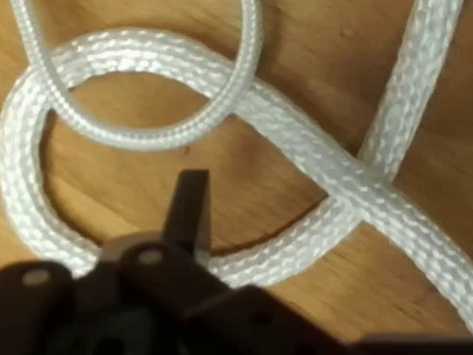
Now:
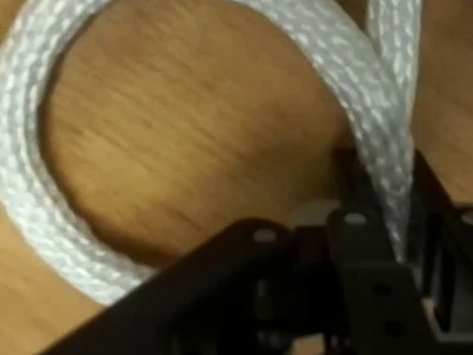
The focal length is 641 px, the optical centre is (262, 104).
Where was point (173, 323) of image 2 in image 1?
on the gripper
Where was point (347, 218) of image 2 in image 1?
on the gripper
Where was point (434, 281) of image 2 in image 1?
on the gripper
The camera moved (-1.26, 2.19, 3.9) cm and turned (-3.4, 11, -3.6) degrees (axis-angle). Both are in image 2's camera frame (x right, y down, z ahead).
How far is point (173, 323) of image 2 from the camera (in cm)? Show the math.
In image 1: it moves with the camera, so can't triangulate
Depth by eye ≈ 9.6 cm
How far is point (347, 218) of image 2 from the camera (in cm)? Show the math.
In image 1: it moves with the camera, so can't triangulate
Depth by eye ≈ 12.8 cm
